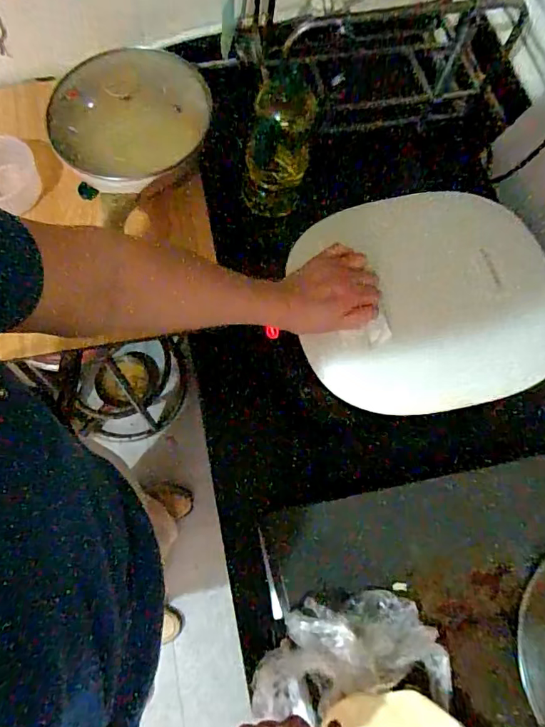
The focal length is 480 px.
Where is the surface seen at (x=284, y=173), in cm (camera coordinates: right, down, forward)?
(0.6, -27.2, 69.5)

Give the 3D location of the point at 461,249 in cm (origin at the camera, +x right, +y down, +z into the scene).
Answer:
(21.5, -13.8, 62.0)

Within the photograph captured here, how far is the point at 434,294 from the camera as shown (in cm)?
62.6

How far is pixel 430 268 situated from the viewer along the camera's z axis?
62.5cm

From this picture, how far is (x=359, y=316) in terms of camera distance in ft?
1.83

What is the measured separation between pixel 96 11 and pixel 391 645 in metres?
0.93

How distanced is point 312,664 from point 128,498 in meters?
0.25

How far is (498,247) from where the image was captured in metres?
0.62

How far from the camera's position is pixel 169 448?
1355mm

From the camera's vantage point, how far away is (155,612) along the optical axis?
471 millimetres

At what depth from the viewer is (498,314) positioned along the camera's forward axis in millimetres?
620

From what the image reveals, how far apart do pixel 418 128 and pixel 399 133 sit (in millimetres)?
27

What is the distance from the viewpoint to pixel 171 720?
1.08 m

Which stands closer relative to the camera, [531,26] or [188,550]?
[531,26]

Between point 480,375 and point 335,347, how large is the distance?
179 millimetres

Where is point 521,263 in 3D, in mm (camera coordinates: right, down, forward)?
(280, -118, 619)

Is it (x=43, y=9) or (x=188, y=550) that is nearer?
(x=43, y=9)

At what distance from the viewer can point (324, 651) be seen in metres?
0.50

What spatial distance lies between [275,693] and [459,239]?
21.39 inches

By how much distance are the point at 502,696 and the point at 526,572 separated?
0.420ft
